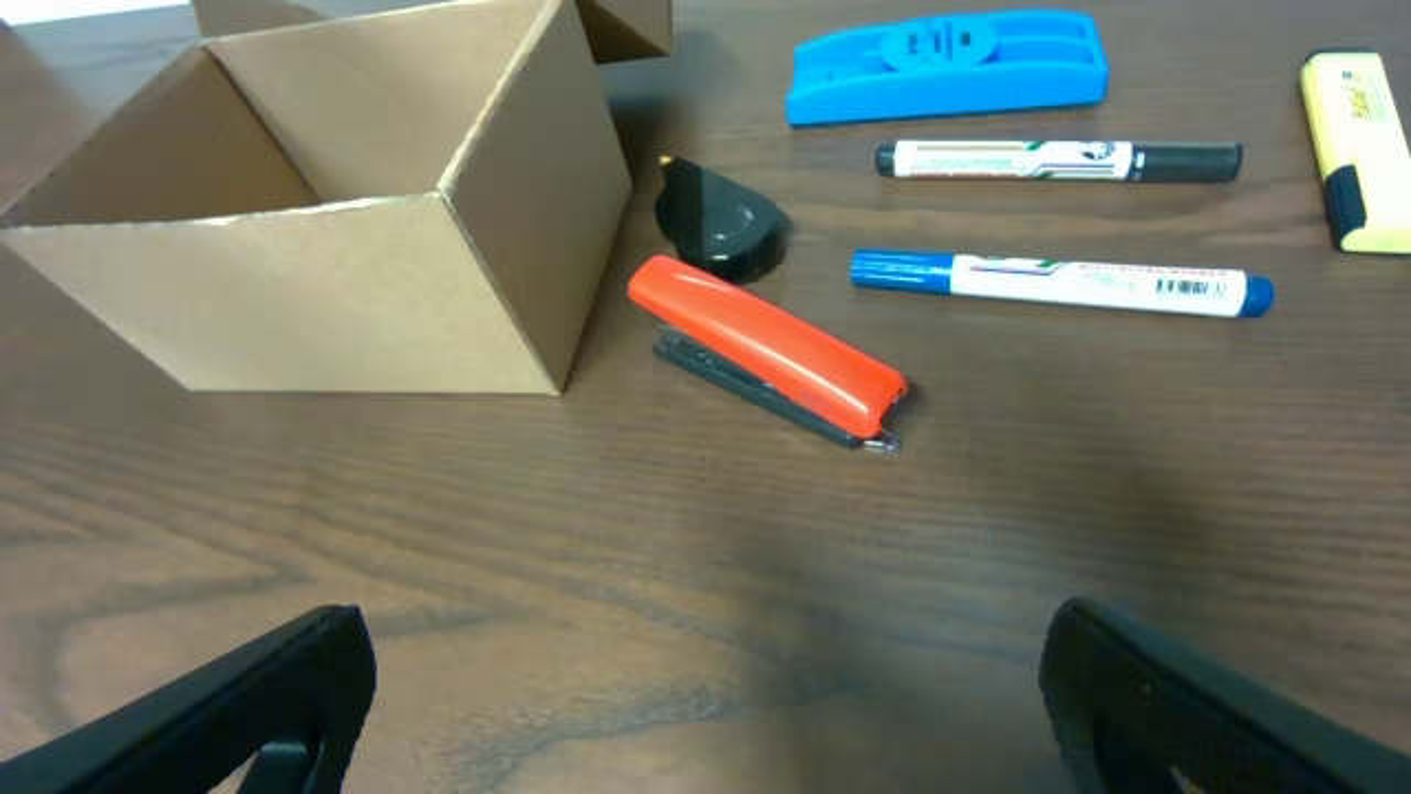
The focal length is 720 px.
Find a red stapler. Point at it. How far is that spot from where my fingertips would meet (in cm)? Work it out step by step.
Where the fingertips would meet: at (697, 656), depth ~ 9.5 cm
Red stapler: at (770, 349), depth ~ 23.4 cm
Forward = object depth - fingertip depth = 23.4 - 9.5 = 13.9 cm
Right of the fingertips ~ 2.4 cm
Down from the fingertips ~ -4.9 cm
Distance = sqrt(forward**2 + right**2 + down**2) = sqrt(13.9**2 + 2.4**2 + (-4.9)**2) = 14.9 cm
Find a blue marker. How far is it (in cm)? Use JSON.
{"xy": [1059, 281], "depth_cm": 25.3}
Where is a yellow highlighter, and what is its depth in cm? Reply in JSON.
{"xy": [1356, 179], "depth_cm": 25.4}
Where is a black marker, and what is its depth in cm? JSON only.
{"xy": [1059, 162], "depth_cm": 29.2}
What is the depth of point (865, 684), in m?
0.197
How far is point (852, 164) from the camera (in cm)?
33.7
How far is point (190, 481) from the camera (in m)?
0.297
